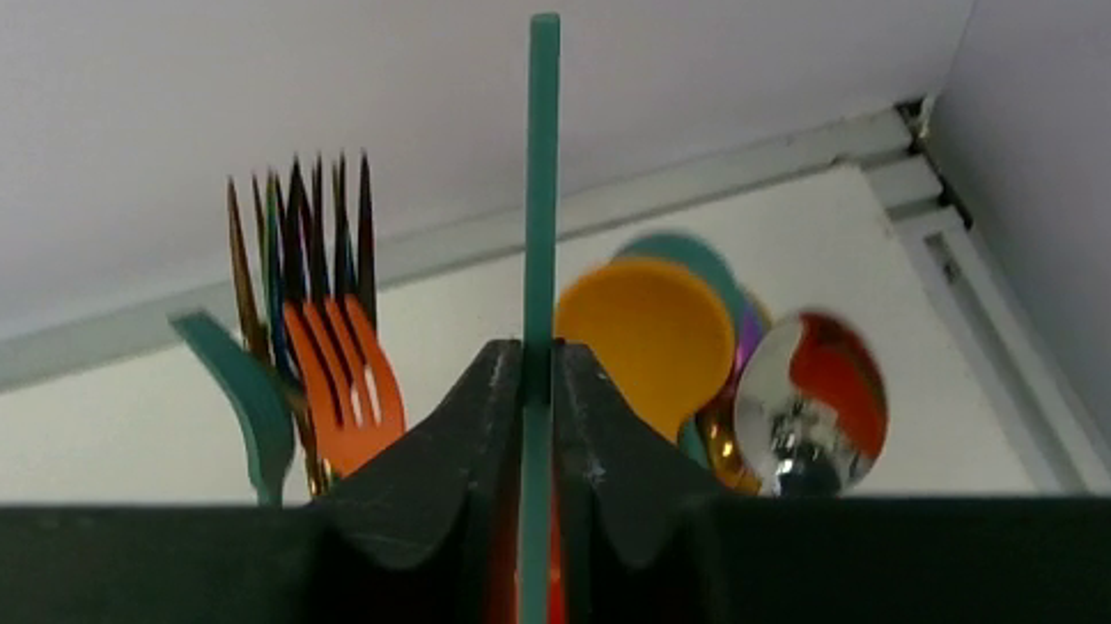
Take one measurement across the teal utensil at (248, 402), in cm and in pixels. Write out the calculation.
Physical size ≈ 4.4 cm
Opposite edges: (204, 313), (284, 476)
Apparent size = √((284 − 204)² + (476 − 313)²) = 182 px
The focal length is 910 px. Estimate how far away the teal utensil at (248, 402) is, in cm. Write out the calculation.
Distance from the camera = focal length × physical size ÷ apparent size = 910 × 4.4 ÷ 182 = 22.0 cm
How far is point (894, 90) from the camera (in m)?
0.41
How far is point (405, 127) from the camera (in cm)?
36.1
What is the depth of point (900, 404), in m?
0.33
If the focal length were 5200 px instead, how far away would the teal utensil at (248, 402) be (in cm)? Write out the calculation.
Distance from the camera = focal length × physical size ÷ apparent size = 5200 × 4.4 ÷ 182 = 125.7 cm
